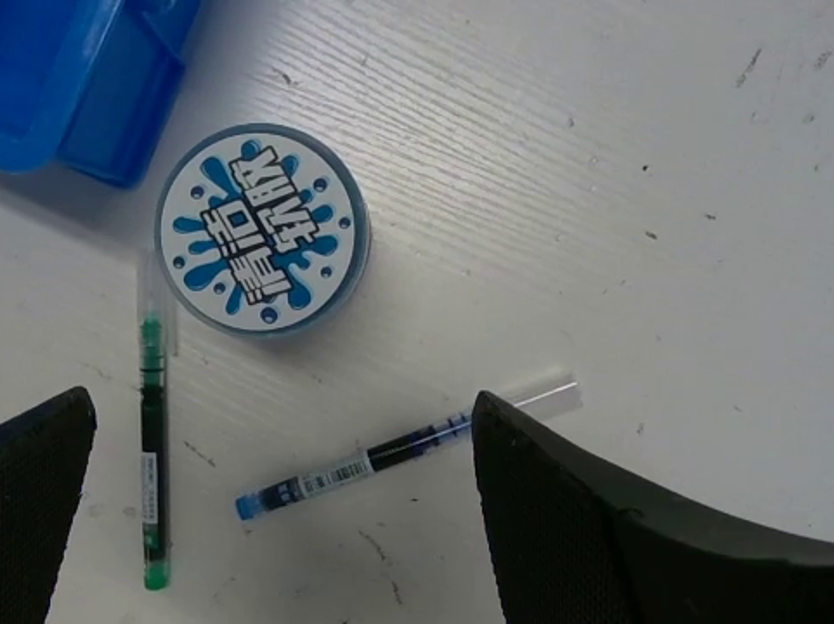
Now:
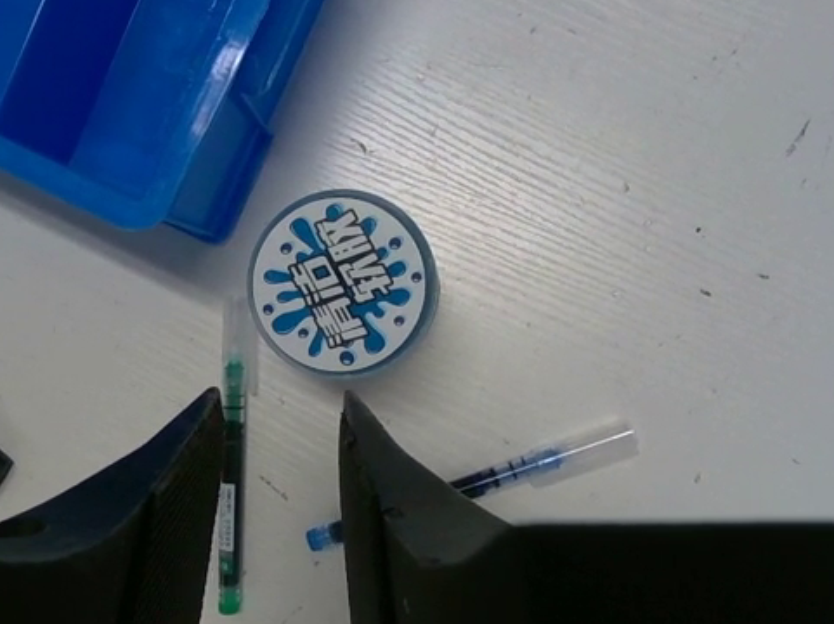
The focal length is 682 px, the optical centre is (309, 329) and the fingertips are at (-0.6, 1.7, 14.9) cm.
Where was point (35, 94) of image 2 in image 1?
out of view
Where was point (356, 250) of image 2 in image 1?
[276, 193]
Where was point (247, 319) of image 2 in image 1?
[157, 273]
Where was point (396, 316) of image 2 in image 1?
[322, 267]
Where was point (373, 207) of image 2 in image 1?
[295, 143]
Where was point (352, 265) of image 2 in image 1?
[272, 210]
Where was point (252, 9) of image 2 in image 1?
out of view
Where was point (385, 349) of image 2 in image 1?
[312, 304]
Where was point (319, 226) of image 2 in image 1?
[234, 166]
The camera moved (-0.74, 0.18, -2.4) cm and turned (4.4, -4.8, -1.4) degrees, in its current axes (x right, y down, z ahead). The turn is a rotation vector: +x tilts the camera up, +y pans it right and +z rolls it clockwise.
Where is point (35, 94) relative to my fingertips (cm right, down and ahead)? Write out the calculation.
In image 1: out of view, so can't triangulate
Depth: about 27.4 cm
Right of the camera = (x - centre x) * depth / focal length = (35 - 309) * 27.4 / 682 = -11.0 cm
Down from the camera = (y - centre y) * depth / focal length = (94 - 329) * 27.4 / 682 = -9.4 cm
Offset = (right, down, depth) - fingertips = (-11.0, -9.4, 27.4) - (-0.6, 1.7, 14.9) = (-10.4, -11.1, 12.5) cm
Between the fingers? no
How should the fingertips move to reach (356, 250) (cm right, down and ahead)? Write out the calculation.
In image 1: (276, 193)
Lens distortion: small
With the camera's turn undone = (276, 193) rotated by (-4.4, 4.8, 1.4) degrees = (336, 247)
Shift in x = 336 - 356 = -20 px
Pixels from centre = 336 - 309 = 27 px
Depth = (focal length * move right - pixels from centre * move ahead) / shift = (682 * (-0.74) - 27 * (-2.4)) / (-20) = (-504.68 - (-64.8)) / (-20) = -439.88 / (-20) = 22.0 cm
Right of the camera = (x - centre x) * depth / focal length = (356 - 309) * 22.0 / 682 = 1.5 cm
Down from the camera = (y - centre y) * depth / focal length = (250 - 329) * 22.0 / 682 = -2.5 cm
Offset = (right, down, depth) - fingertips = (1.5, -2.5, 22.0) - (-0.6, 1.7, 14.9) = (2.1, -4.2, 7.1) cm
Between the fingers? no
